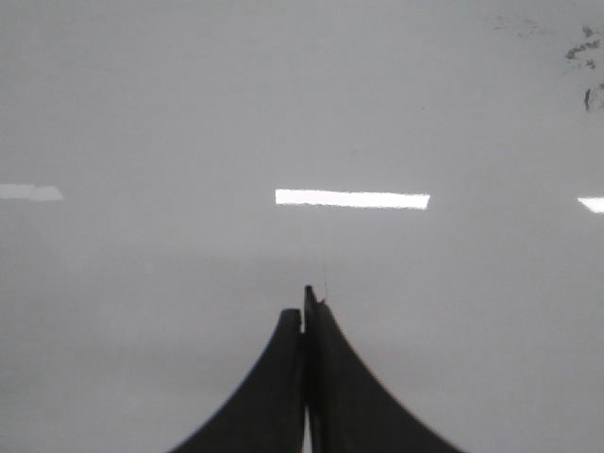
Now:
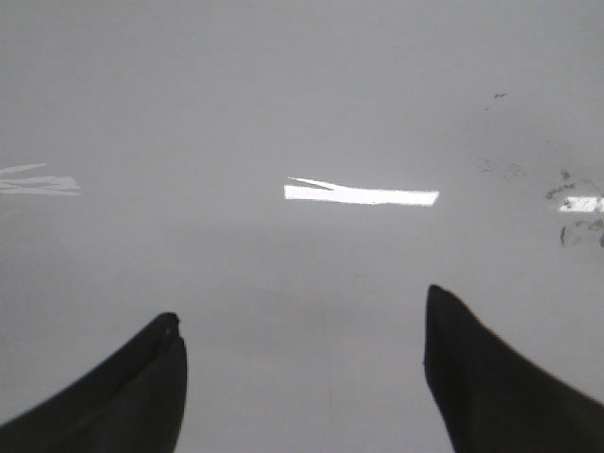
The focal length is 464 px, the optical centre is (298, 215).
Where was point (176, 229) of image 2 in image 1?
[144, 102]
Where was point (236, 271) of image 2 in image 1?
[215, 148]
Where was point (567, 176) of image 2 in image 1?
[590, 33]
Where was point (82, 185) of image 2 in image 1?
[36, 55]
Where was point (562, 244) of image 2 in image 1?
[587, 110]
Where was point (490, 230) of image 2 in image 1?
[506, 94]
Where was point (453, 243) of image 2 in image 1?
[464, 110]
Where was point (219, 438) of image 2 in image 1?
[198, 344]
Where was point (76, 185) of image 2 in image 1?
[30, 55]
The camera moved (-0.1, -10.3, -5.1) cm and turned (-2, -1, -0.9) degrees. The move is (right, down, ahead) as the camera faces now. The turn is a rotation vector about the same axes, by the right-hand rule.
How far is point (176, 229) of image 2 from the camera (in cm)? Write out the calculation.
Match in image 1: (144, 102)
Lens distortion: small
Without the rotation = (144, 102) rotated by (2, 1, 0.9) degrees = (153, 83)
Shift in y = 83 - 229 = -146 px
Pixels from centre = 83 - 215 = -132 px
Depth = (focal length * move down - pixels from centre * move ahead) / shift = (464 * (-10.3) - (-132) * (-5.1)) / (-146) = (-4779.2 - 673.2) / (-146) = -5452.4 / (-146) = 37.3 cm
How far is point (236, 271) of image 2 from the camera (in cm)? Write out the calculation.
Match in image 1: (215, 148)
Lens distortion: small
Without the rotation = (215, 148) rotated by (2, 1, 0.9) degrees = (224, 130)
Shift in y = 130 - 271 = -141 px
Pixels from centre = 130 - 215 = -85 px
Depth = (focal length * move down - pixels from centre * move ahead) / shift = (464 * (-10.3) - (-85) * (-5.1)) / (-141) = (-4779.2 - 433.5) / (-141) = -5212.7 / (-141) = 37.0 cm
